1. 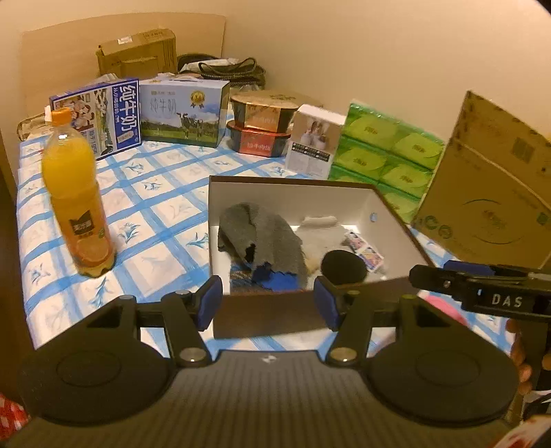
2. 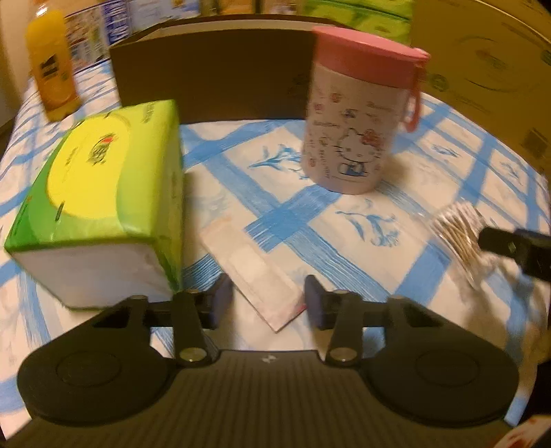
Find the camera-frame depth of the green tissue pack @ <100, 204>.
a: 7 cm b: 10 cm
b
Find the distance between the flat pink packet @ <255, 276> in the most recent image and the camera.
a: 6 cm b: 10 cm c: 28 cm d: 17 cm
d
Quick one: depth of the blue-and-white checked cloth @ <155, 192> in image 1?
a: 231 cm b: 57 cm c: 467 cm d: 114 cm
b
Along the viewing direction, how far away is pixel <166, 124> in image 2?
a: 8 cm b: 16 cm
b
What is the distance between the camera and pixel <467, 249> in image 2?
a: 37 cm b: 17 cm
b
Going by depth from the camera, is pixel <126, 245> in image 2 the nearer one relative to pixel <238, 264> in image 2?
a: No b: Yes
b
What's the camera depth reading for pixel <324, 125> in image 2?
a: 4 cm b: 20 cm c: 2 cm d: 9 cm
b
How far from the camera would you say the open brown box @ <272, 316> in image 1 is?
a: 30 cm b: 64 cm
a
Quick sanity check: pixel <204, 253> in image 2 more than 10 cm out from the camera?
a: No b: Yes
b
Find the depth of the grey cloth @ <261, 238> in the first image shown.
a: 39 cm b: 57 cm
a
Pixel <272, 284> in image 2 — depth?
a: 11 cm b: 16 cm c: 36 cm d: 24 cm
b
